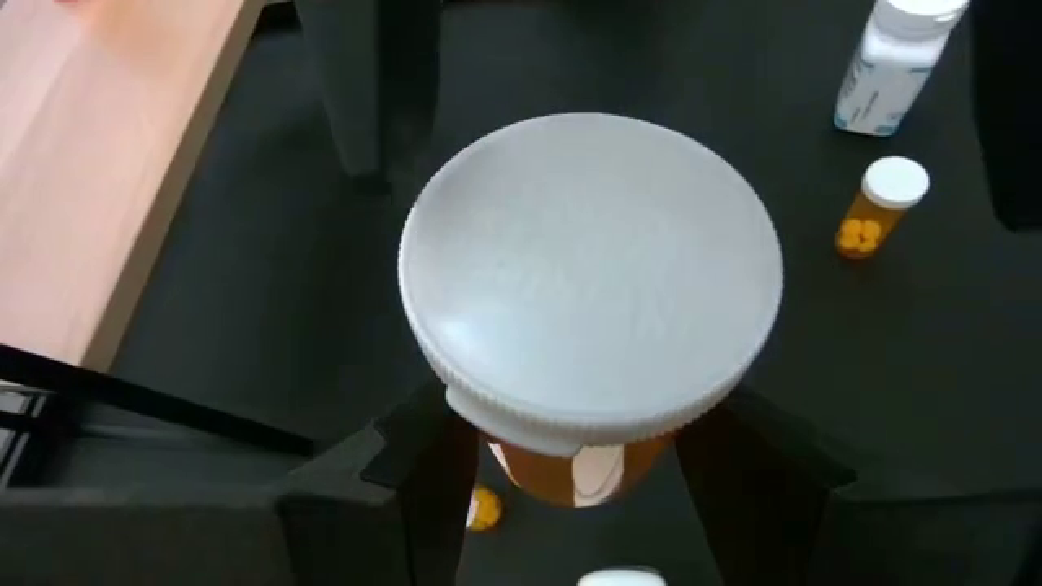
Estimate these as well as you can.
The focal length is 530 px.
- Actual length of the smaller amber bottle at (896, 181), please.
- It's about 62mm long.
